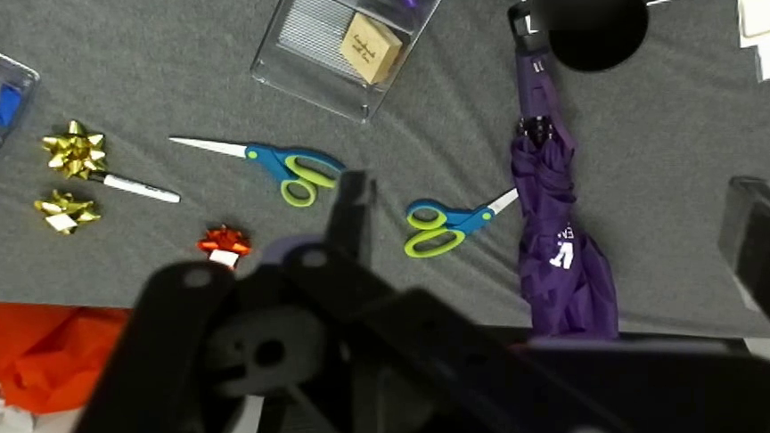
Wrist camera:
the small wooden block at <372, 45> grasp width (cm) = 5.3
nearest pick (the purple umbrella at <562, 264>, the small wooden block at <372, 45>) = small wooden block
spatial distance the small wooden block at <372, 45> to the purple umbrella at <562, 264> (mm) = 353
